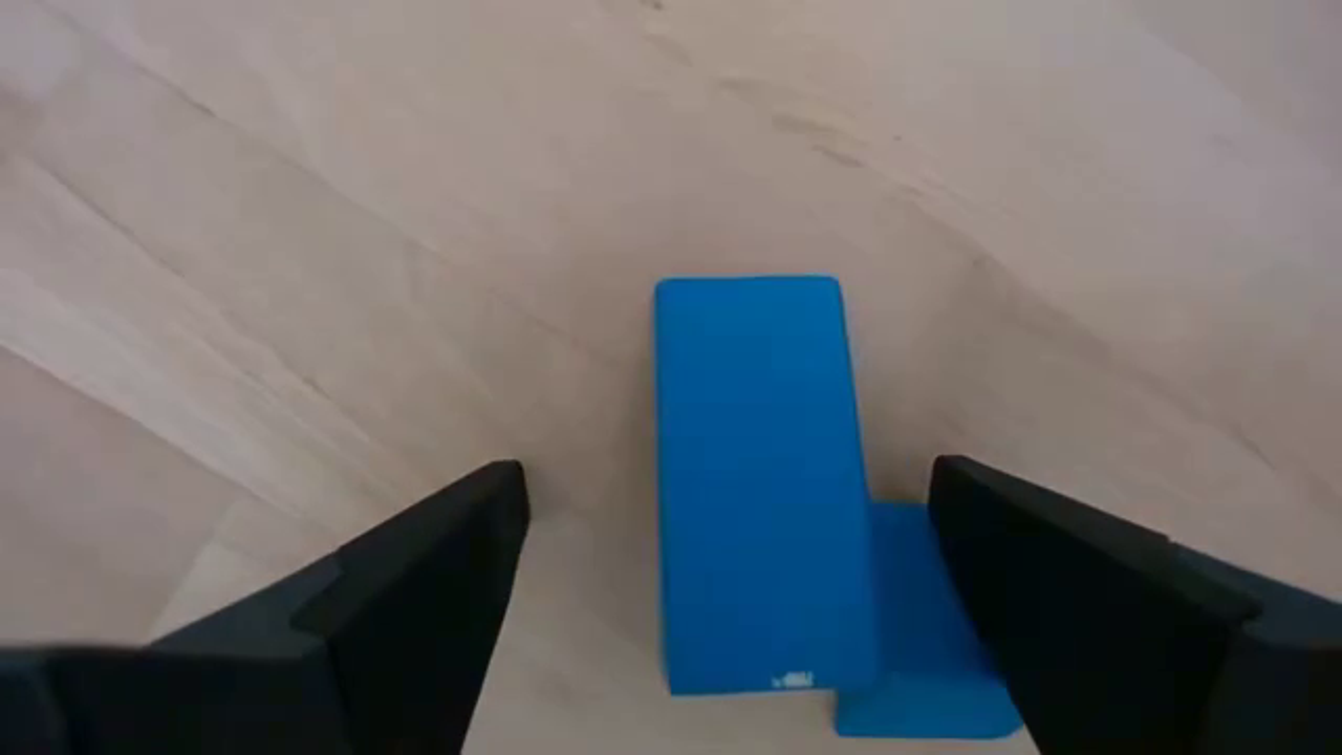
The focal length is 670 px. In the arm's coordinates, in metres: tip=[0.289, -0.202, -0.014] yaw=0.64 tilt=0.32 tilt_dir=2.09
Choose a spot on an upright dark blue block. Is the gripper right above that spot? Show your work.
Upright dark blue block: pixel (753, 481)
Where the gripper would land: (732, 486)
Error right in the picture ≈ -0.001 m
Error up in the picture ≈ 0.006 m
Picture right, in the arm's axes = (cos(yaw), sin(yaw)) = (cos(0.64), sin(0.64)) = (0.802, 0.597)
Picture up, in the arm's axes = (-sin(yaw), cos(yaw)) = (-0.597, 0.802)
Move = error right × picture right + error up × picture up = -0.001 × (0.802, 0.597) + 0.006 × (-0.597, 0.802) = (-0.004, 0.004) m
Goal = tip + move = (0.289, -0.202) + (-0.004, 0.004) = (0.285, -0.198) m
Length of the move = √((-0.004)² + 0.004²) = 0.006 m
Lined up (within 0.02 m)? 0.006 < 0.02, so yes
